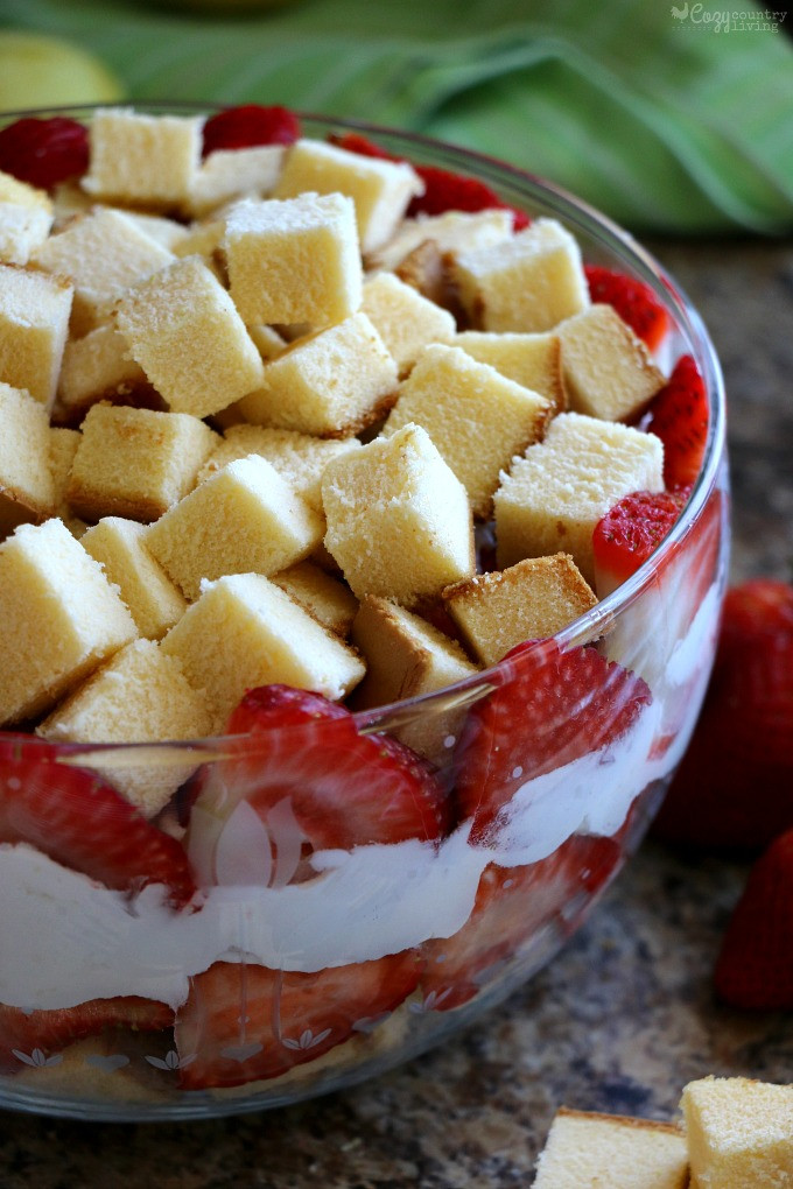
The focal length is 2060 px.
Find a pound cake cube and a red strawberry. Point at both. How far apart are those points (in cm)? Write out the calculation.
Pound cake cube: at (255, 645), depth ≈ 34.9 cm
Red strawberry: at (316, 778), depth ≈ 33.6 cm
Difference across the image ≈ 2.4 cm
Depth difference = 34.9 - 33.6 = 1.3 cm
Distance = √(difference across the image² + depth difference²) = √(2.4² + 1.3²) = 2.7 cm
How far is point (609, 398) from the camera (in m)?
0.42
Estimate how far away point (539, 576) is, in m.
0.37
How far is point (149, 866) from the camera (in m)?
0.34
